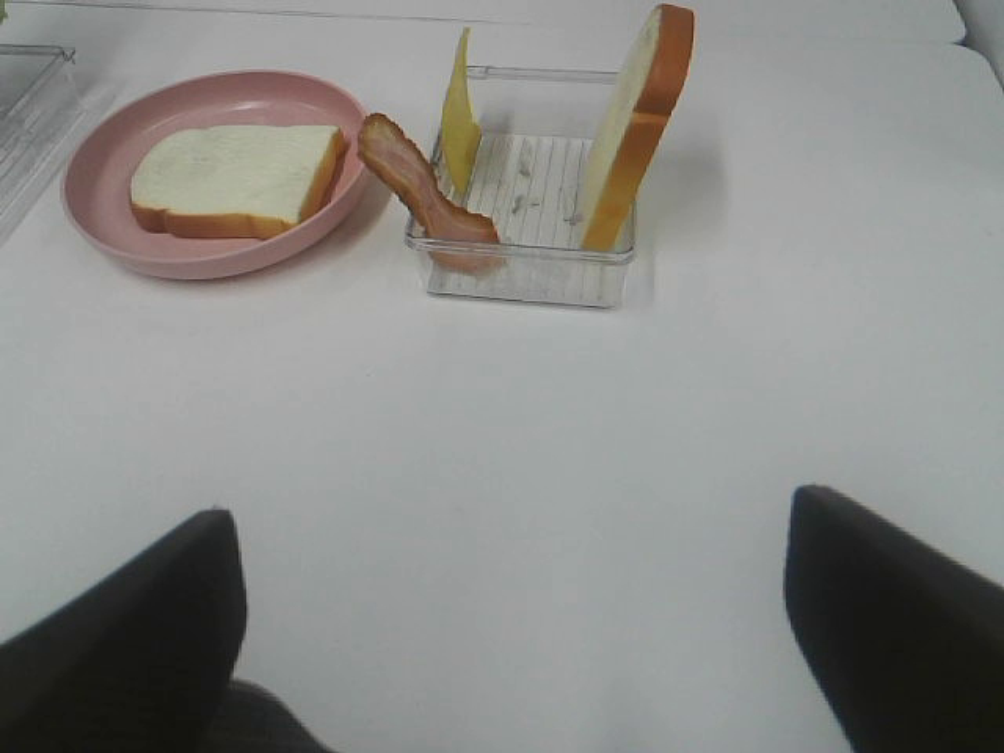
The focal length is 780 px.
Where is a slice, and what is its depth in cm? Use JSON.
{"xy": [221, 181], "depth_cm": 51.7}
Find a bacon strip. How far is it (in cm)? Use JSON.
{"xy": [388, 152], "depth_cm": 43.8}
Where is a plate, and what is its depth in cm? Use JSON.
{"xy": [262, 98], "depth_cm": 60.1}
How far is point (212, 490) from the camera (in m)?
0.40
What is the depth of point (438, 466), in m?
0.40
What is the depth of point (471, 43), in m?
0.67
